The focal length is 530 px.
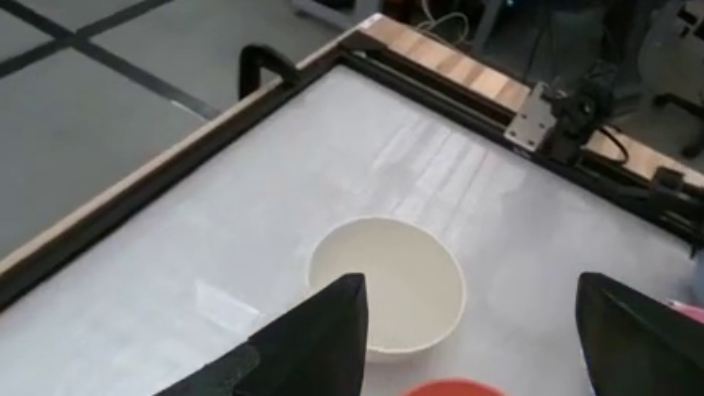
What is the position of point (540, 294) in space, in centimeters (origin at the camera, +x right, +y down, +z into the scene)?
(22.9, 11.8, 62.1)

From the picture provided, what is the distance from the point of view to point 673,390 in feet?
0.218

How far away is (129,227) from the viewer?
0.590 m

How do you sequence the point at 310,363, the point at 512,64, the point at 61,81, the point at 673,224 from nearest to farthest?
the point at 310,363
the point at 673,224
the point at 61,81
the point at 512,64

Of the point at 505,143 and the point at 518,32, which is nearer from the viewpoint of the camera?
the point at 505,143

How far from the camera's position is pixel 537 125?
808mm

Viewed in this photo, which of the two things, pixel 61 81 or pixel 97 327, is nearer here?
pixel 97 327

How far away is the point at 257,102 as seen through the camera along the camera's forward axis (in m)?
0.759

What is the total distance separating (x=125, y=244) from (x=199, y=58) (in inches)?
75.82

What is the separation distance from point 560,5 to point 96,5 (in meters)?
2.530

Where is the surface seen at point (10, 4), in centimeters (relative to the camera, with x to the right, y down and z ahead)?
(-136.0, -78.2, 234.5)

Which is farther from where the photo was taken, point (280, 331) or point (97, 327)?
point (97, 327)

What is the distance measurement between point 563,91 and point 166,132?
157.7 centimetres

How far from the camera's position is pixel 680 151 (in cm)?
244.4

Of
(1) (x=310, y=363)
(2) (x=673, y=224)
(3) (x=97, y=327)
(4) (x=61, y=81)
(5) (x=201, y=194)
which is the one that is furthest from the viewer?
(4) (x=61, y=81)

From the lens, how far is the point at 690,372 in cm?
6.2

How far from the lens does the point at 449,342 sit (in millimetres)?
556

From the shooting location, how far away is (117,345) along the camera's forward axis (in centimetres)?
49.9

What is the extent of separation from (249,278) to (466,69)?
1.892 feet

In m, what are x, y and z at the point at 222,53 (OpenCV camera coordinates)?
(-0.545, -0.625, 2.402)

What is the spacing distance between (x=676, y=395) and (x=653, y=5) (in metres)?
0.706

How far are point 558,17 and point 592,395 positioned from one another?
3054 millimetres

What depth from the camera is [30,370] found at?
1.552ft
